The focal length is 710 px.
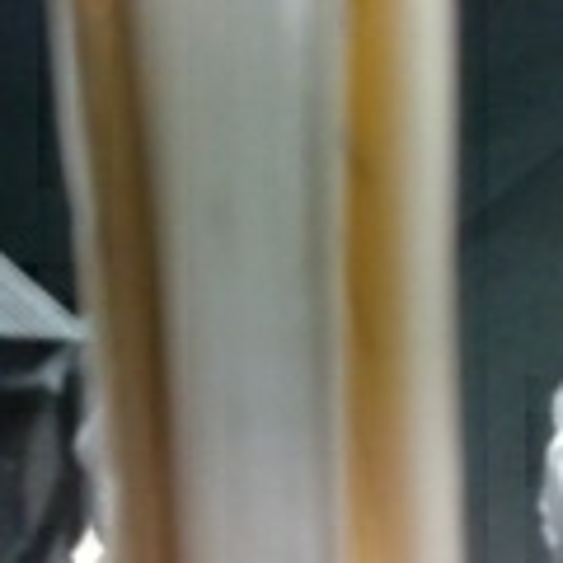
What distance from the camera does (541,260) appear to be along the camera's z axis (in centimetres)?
46.2

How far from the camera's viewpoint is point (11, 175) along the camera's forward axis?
22.94 inches

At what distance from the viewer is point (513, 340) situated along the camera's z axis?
50.2 centimetres

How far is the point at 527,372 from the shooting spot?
0.515 m

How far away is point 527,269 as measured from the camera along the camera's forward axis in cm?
46.9

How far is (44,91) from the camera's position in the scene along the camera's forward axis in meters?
0.544

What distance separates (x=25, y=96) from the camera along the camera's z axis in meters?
0.549

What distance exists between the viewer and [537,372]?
0.513 m

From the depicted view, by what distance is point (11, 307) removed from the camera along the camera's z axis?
0.369 m
